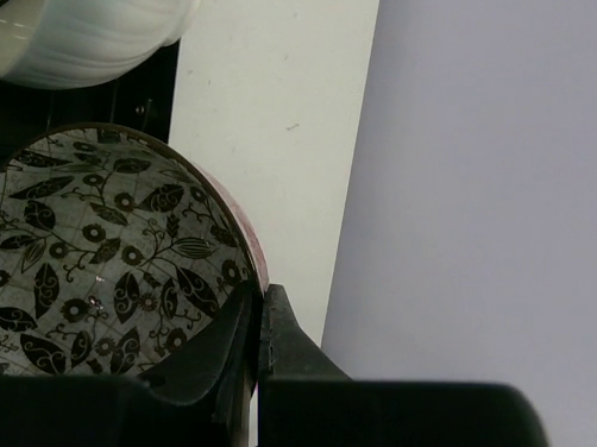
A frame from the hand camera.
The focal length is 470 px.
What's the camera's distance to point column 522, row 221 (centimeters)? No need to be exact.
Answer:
50 centimeters
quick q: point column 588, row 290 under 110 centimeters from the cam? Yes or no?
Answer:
yes
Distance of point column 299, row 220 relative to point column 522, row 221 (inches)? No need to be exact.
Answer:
9 inches
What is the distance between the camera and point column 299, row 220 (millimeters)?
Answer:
491 millimeters
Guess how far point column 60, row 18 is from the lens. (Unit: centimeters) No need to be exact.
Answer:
14 centimeters
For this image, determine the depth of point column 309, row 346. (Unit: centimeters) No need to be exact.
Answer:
9 centimeters
